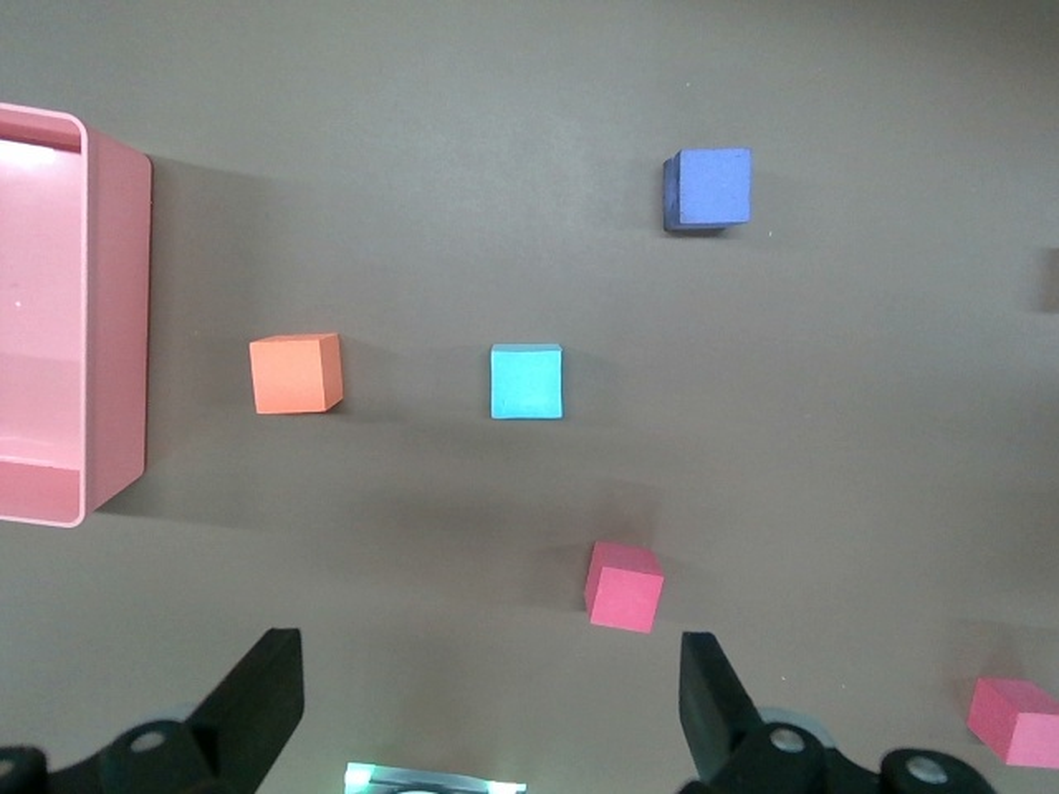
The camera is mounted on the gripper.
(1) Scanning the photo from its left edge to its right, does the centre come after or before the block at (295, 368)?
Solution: after
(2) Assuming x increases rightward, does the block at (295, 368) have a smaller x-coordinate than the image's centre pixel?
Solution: yes
